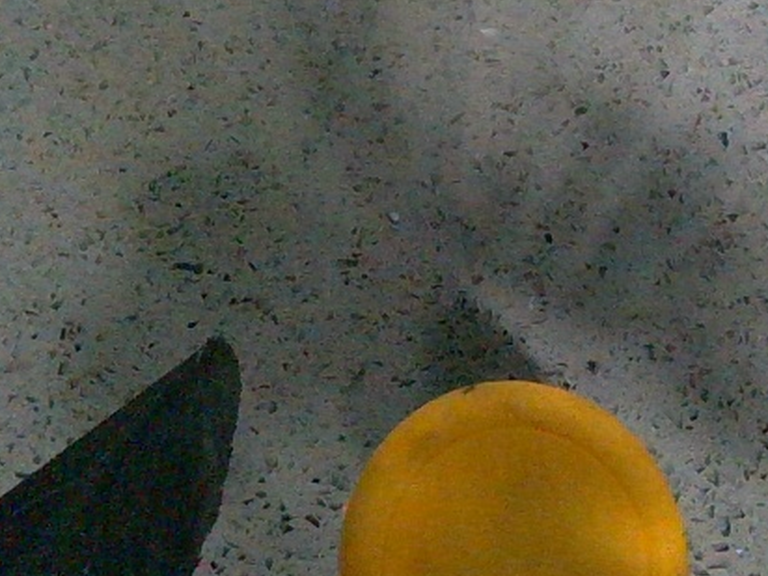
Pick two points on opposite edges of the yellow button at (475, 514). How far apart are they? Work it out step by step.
True size ≈ 3.9 cm
Opposite edges: (345, 514), (681, 514)
Size in pixels = 681 − 345 = 336 px
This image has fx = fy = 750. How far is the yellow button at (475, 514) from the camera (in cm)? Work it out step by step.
Distance = focal length × true size / size in pixels = 750 × 3.9 / 336 = 8.7 cm
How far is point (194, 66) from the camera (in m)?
0.183
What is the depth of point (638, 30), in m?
0.187
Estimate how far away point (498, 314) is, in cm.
15.8
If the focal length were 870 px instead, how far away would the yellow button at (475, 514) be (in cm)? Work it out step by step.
Distance = focal length × true size / size in pixels = 870 × 3.9 / 336 = 10.1 cm
